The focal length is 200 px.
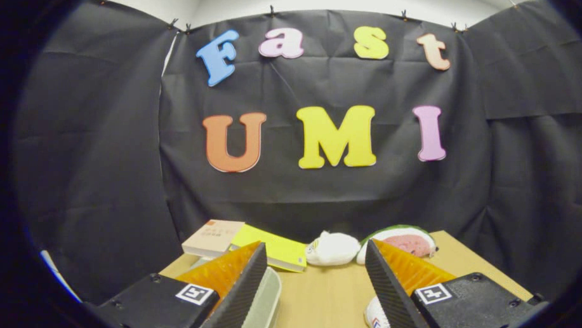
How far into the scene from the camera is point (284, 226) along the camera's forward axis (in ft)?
3.013

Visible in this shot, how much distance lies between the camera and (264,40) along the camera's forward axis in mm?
831

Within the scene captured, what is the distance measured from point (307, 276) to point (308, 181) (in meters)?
0.462

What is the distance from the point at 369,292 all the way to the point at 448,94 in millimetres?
1002

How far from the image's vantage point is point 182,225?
0.970m

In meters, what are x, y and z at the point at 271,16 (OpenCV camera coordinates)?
(-0.141, -0.881, 0.799)

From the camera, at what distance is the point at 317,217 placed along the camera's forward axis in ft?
2.935

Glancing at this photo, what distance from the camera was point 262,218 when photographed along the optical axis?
36.45 inches

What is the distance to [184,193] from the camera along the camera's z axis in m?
0.962

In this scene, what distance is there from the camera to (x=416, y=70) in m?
0.728

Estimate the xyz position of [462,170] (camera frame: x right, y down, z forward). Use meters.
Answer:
(0.833, 0.042, 0.738)

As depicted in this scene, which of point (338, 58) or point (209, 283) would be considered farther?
point (338, 58)

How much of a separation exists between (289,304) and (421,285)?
502 millimetres

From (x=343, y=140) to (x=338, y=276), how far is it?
0.607 m

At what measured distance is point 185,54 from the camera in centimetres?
89.3

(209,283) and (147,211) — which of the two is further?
(147,211)

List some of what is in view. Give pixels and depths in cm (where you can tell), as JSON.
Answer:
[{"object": "yellow-green book", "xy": [274, 248], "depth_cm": 62.8}, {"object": "storage box", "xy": [262, 311]}, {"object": "white shoe", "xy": [379, 325]}, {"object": "black cloth wall", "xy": [96, 168]}, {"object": "beige book", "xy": [214, 238], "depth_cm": 60.9}, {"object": "watermelon-slice toy", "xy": [404, 241], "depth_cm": 55.3}]
